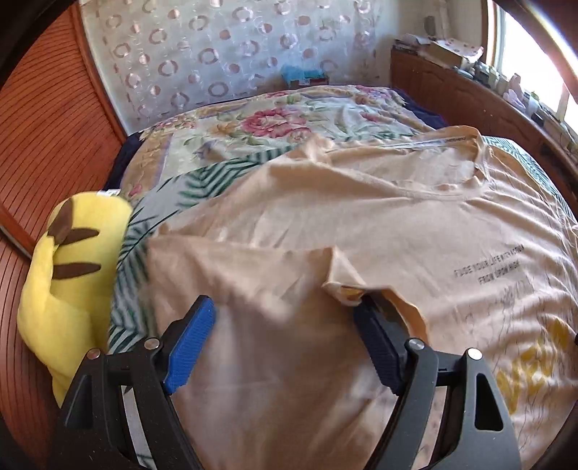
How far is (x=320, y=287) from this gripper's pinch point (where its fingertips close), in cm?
2.4

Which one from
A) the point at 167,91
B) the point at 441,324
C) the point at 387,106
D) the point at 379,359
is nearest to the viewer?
the point at 379,359

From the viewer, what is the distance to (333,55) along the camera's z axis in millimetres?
1277

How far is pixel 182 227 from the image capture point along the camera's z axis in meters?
0.162

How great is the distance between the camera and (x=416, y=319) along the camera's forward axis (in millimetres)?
90

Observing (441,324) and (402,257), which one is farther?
(402,257)

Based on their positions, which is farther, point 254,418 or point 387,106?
point 387,106

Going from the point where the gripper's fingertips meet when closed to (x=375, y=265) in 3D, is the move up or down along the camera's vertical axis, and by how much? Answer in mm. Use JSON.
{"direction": "up", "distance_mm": 21}

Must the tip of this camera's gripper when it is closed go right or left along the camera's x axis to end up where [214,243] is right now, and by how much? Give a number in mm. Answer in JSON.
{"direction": "left", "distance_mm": 48}

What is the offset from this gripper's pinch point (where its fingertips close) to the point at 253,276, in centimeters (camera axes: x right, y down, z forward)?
(-1.8, -1.5, 0.5)

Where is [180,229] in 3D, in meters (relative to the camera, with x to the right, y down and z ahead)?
(-0.079, -0.012, 0.161)

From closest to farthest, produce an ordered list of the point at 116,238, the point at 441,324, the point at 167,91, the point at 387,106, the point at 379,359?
the point at 379,359, the point at 441,324, the point at 116,238, the point at 387,106, the point at 167,91

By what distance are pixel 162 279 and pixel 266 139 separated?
0.669 meters

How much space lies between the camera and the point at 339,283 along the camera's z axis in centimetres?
11.1

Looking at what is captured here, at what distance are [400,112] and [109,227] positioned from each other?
1.125 metres

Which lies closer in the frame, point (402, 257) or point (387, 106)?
point (402, 257)

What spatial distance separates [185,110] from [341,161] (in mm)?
1836

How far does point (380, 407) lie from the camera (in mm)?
84

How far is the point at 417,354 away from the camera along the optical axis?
63 millimetres

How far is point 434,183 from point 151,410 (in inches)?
9.54

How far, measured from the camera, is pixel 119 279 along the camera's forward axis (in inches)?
5.92

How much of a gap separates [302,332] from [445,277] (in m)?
0.103

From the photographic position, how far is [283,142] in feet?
2.204

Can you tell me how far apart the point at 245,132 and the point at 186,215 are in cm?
69.8

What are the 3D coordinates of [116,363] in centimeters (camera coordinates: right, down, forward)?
(-6.4, 4.6, 5.9)

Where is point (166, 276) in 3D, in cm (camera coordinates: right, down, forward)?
(-8.0, 2.2, 13.9)

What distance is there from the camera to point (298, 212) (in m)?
0.162
